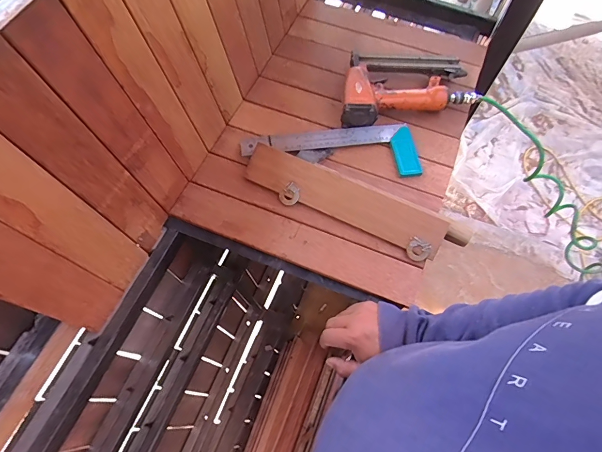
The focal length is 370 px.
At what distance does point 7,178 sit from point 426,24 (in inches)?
32.79

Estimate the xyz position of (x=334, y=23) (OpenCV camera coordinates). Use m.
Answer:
(0.075, -0.444, 0.799)

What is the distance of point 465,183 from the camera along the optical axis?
158.8cm

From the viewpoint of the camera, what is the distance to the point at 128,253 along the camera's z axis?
0.544 metres

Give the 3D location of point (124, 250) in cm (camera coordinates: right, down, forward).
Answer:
(-25.2, 3.4, 53.4)

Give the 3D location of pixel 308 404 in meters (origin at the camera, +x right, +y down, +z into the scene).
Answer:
(0.025, 0.575, 1.180)

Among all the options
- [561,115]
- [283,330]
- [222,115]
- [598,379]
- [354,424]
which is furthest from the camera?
[561,115]

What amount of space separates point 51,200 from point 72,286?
0.118 meters

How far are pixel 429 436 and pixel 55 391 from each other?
1.626ft

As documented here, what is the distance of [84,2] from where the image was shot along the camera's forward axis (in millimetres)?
388

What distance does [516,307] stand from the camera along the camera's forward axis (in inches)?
17.08

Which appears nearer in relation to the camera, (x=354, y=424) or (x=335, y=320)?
(x=354, y=424)

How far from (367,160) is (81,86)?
428mm

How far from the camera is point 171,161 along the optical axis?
0.577 metres

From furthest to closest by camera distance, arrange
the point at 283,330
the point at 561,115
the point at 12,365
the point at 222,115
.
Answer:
1. the point at 561,115
2. the point at 283,330
3. the point at 222,115
4. the point at 12,365

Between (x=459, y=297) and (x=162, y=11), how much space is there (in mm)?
1305

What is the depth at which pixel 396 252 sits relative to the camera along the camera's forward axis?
0.567 meters

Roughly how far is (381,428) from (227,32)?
1.999 ft

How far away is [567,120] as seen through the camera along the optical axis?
6.084 feet

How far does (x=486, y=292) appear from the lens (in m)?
1.388

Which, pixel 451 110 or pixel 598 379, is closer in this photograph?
pixel 598 379

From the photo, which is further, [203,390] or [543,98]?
[543,98]

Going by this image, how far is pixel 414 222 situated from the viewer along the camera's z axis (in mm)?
559
